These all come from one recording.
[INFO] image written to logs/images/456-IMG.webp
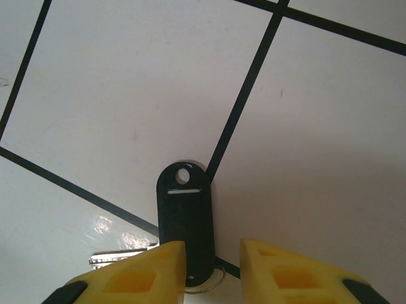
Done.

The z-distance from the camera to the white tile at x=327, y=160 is 10 centimeters.
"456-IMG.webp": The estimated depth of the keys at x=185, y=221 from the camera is 10 centimeters.
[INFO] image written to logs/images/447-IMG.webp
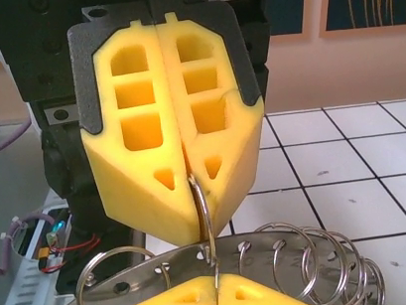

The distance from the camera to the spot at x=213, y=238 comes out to 10 centimeters.
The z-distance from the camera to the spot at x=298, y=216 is 45 centimeters.
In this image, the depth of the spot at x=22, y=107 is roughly 70 centimeters.
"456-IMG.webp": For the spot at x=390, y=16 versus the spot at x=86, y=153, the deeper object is the spot at x=86, y=153.
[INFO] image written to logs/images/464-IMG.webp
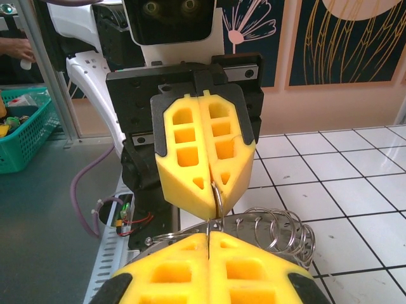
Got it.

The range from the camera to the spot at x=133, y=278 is 6 centimeters.
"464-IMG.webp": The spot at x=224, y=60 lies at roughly 17 centimeters from the camera.
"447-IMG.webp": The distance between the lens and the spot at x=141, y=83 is 11 centimeters.
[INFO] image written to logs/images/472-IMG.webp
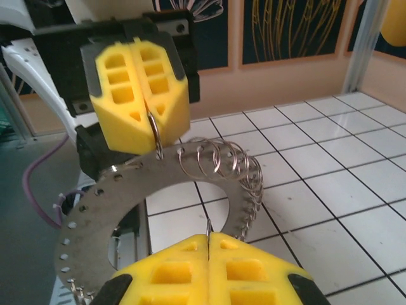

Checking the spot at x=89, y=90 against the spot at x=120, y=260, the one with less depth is the spot at x=89, y=90.
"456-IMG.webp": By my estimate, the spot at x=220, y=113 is 11 centimeters from the camera.
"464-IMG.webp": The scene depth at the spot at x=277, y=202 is 48 centimeters.
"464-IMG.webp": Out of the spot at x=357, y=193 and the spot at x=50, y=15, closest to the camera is the spot at x=50, y=15.
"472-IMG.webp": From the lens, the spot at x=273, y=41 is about 71 centimeters away.
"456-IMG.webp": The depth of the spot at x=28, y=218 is 12 centimeters.
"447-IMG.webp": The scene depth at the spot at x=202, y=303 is 8 centimeters.
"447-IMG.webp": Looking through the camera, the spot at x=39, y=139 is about 65 centimeters away.
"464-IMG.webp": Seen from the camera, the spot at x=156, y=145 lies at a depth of 12 centimeters.
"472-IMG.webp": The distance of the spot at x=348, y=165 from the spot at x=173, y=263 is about 54 centimeters.
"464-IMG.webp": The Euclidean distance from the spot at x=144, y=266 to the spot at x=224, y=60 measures 14 centimeters.
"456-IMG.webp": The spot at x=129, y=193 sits 11 centimeters from the camera.
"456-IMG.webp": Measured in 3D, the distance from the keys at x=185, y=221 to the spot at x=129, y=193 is 3 centimeters.
